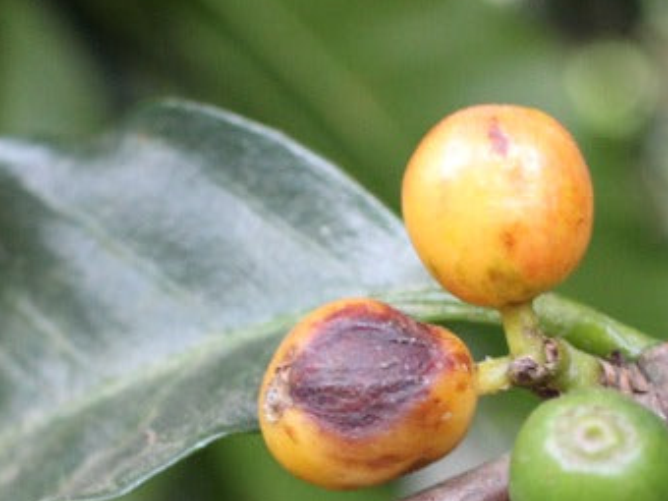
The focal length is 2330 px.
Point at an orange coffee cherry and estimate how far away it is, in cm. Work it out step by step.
Pixel: (364, 395)
Endpoints: (258, 417), (474, 372)
Span in the image = √((474 − 258)² + (417 − 372)²) = 221 px
Real span ≈ 1.5 cm
Depth = focal length × real span ÷ span in the image = 2330 × 1.5 ÷ 221 = 15.8 cm
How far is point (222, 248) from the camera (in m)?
0.195
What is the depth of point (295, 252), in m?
0.192
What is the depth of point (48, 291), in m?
0.197
